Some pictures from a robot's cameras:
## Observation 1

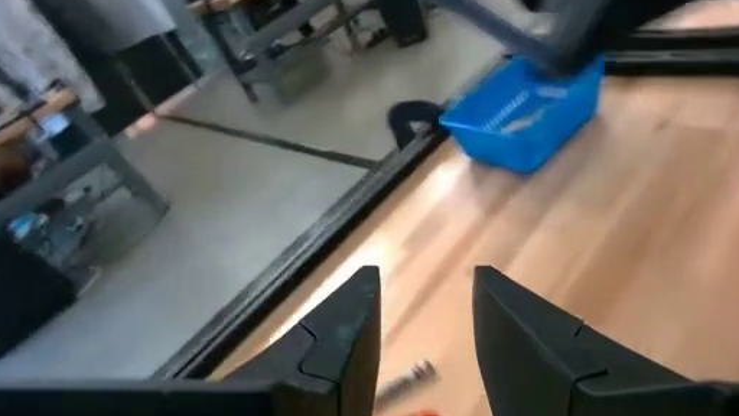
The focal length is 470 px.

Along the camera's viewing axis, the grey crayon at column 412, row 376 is 1.1 ft out.
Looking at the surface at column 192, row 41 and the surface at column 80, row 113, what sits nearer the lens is the surface at column 80, row 113.
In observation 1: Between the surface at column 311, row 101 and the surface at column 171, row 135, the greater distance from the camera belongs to the surface at column 171, row 135.
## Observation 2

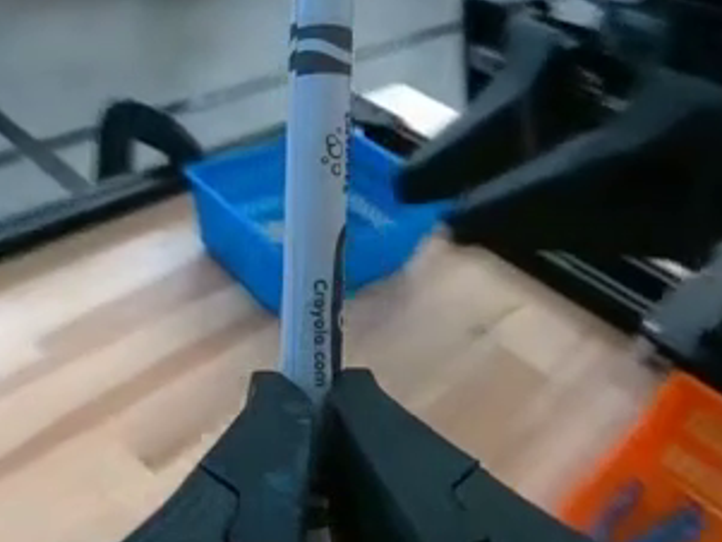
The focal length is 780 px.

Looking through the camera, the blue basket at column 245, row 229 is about 1.5 ft away.
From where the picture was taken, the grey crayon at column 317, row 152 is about 0.3 ft away.
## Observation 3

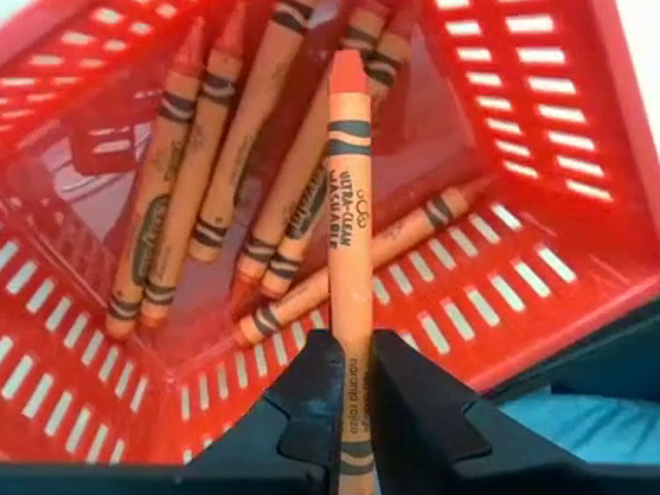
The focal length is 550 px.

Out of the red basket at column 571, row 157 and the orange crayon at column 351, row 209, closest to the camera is the orange crayon.
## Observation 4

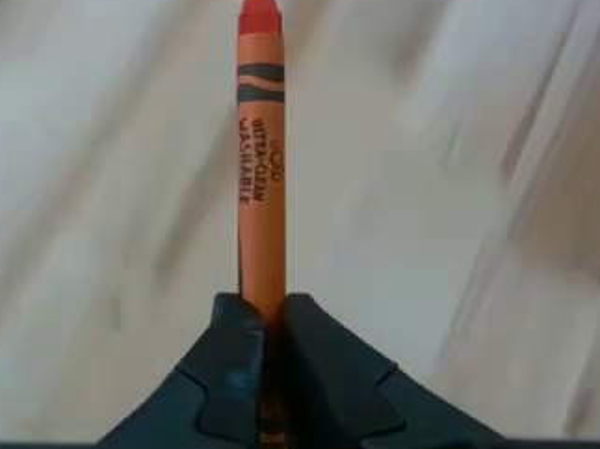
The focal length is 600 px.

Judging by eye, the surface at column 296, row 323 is 0.3 ft from the camera.
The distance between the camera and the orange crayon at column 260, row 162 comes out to 0.3 ft.
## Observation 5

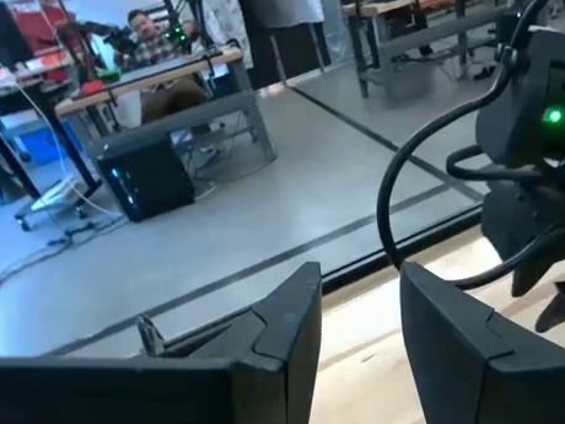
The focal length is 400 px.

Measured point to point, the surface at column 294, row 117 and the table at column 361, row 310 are 12.4 ft apart.
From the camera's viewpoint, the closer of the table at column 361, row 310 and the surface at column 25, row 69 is the table at column 361, row 310.
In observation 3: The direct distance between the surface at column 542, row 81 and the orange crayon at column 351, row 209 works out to 0.2 ft.
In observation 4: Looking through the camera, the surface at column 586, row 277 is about 0.7 ft away.
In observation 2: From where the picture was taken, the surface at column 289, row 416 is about 0.3 ft away.
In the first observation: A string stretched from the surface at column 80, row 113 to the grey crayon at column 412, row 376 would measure 10.1 ft.
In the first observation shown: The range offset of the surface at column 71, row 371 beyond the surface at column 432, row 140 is 5.0 ft.
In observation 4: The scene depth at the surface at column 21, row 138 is 0.7 ft.
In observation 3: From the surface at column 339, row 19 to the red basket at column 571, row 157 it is 0.2 ft.
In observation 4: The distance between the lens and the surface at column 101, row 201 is 0.7 ft.
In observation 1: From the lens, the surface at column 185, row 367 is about 1.4 ft away.
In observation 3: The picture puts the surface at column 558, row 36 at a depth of 0.4 ft.
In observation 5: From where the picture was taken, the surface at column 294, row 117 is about 13.3 ft away.
